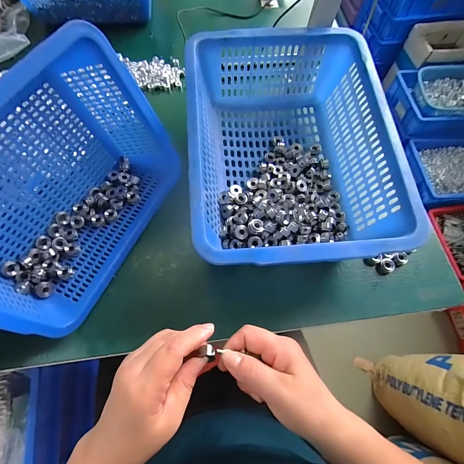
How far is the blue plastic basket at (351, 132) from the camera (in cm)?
40.2
